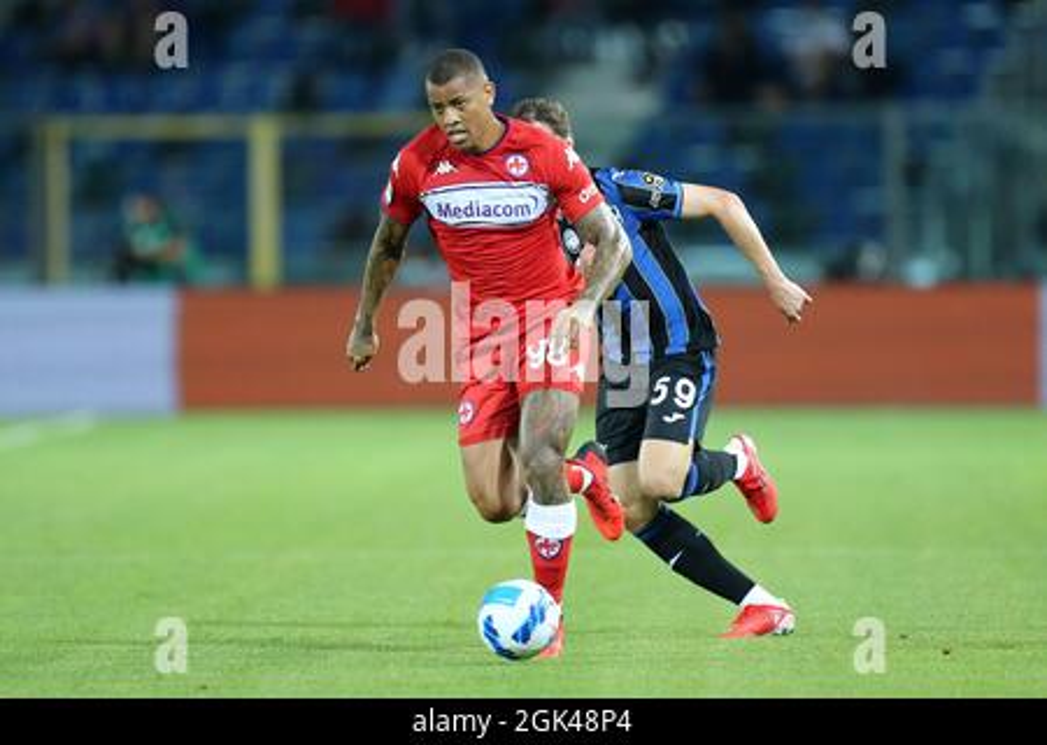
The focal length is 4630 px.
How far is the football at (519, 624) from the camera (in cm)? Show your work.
Endpoints: (476, 619), (561, 619)
True span: about 30.0 cm
Span in pixels = 561 - 476 = 85 px
Distance = focal length * true span / span in pixels = 4630 * 30.0 / 85 = 1634.1 cm
